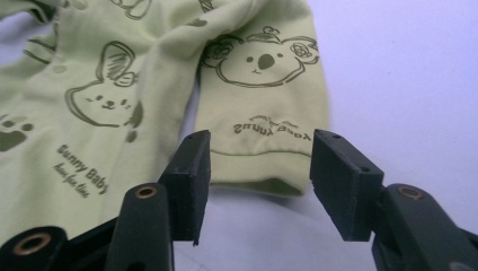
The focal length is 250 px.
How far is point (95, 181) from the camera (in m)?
0.146
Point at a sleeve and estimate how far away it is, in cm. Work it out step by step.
Location: (265, 113)
Endpoints: (200, 98), (326, 98)
Span in pixels = 326 - 200 = 126 px
Physical span ≈ 8.6 cm
Depth = focal length × physical span / span in pixels = 250 × 8.6 / 126 = 17.1 cm
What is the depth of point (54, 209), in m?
0.136
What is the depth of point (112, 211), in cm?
9.5
